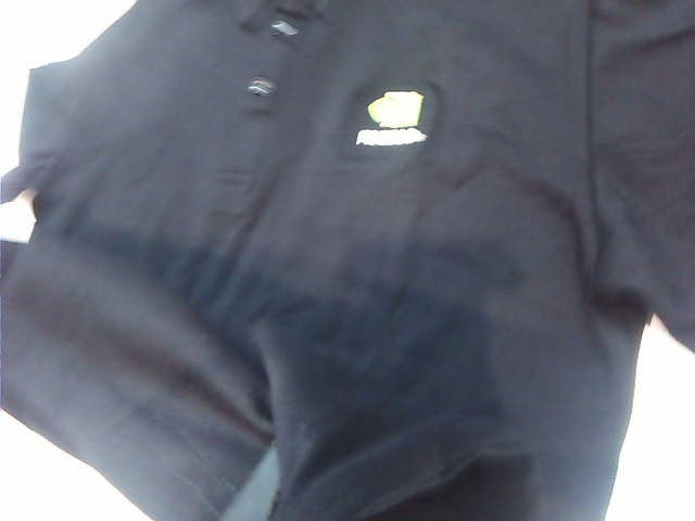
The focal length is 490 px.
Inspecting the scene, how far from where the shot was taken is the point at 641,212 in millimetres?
220

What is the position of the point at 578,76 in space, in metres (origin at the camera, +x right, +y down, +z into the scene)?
(0.112, -0.091, 0.247)

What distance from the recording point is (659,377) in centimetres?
20.0

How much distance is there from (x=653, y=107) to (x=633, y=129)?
0.012 m

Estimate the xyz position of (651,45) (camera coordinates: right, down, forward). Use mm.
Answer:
(140, -101, 233)

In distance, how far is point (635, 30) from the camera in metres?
0.238

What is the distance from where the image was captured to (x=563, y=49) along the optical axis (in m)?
0.254

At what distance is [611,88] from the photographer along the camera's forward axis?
0.783 ft

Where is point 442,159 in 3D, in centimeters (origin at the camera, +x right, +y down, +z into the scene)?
(4.7, -5.3, 26.3)

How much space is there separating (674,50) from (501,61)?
0.080 metres

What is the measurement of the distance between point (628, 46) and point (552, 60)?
35 millimetres

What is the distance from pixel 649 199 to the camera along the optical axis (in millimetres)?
220

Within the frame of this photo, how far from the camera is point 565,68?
0.252 m

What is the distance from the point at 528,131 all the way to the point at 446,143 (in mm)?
41

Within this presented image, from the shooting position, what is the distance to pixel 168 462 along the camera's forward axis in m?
0.272

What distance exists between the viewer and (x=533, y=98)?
25.6cm
